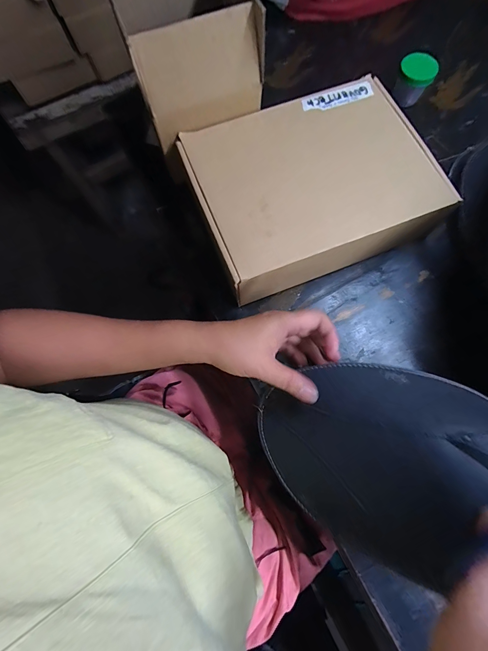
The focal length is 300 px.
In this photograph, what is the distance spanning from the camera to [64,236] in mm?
1337

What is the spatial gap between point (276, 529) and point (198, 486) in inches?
7.94

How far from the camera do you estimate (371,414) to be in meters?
0.268

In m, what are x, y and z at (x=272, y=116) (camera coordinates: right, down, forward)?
(0.035, -0.254, 0.364)

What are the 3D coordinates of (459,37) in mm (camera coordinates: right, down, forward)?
(354, -473, 492)

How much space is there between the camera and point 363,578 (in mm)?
297

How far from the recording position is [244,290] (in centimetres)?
33.1

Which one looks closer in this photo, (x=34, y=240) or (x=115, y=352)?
(x=115, y=352)

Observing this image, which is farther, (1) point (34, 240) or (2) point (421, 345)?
(1) point (34, 240)

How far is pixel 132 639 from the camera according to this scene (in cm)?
15.2

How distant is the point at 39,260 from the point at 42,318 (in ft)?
4.449

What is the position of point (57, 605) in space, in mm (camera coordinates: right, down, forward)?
(-88, 133, 142)

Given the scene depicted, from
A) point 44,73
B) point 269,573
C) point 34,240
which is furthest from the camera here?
point 34,240

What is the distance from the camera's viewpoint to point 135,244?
1367mm

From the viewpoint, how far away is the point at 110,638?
146 millimetres

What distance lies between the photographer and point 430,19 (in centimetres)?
50.3

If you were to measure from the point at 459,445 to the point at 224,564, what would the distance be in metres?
0.222

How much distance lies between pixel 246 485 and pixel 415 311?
0.335 meters

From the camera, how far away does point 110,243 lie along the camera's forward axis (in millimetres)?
1366

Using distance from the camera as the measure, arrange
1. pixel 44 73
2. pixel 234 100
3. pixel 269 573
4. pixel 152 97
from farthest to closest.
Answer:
pixel 44 73
pixel 269 573
pixel 234 100
pixel 152 97

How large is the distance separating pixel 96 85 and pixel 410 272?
37.93 inches

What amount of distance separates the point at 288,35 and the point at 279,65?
69 mm
